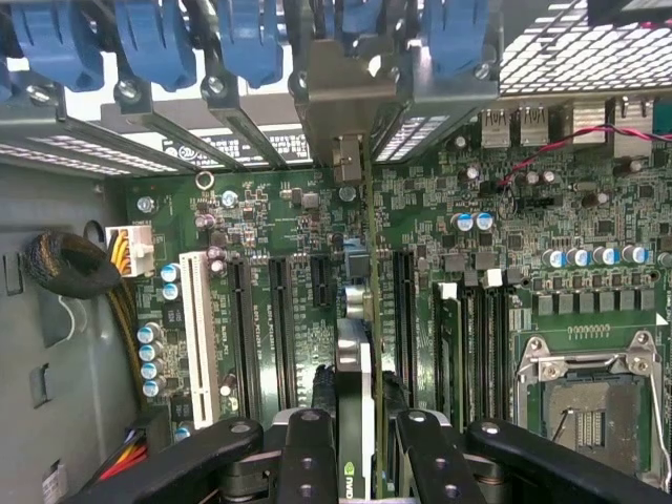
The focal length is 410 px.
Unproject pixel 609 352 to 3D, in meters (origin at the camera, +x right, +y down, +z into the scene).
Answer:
(0.142, 0.049, 0.211)

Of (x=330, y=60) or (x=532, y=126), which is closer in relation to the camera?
(x=330, y=60)

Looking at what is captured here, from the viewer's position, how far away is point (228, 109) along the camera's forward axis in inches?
3.86

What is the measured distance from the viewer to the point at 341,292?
208mm

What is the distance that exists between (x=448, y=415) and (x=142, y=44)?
205mm

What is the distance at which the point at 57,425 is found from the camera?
0.522ft

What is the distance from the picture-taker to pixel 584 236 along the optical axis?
8.15 inches

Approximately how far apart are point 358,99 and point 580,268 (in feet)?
0.558

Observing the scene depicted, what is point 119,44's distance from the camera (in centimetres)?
8.9

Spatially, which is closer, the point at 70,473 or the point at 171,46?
the point at 171,46

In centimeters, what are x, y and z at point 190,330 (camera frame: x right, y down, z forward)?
(-7.0, 3.5, 19.9)

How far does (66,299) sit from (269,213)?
9.4cm

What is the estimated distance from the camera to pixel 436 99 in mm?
96

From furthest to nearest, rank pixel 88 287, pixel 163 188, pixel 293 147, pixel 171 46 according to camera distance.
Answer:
pixel 163 188
pixel 293 147
pixel 88 287
pixel 171 46

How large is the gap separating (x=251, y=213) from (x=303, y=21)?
0.412 ft

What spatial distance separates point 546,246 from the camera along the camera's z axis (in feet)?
0.680

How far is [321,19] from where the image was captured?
87mm

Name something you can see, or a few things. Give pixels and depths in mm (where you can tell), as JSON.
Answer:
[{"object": "gpu", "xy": [356, 336]}, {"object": "green-and-white logo", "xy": [347, 488]}, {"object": "motherboard", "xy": [525, 210], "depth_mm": 206}]
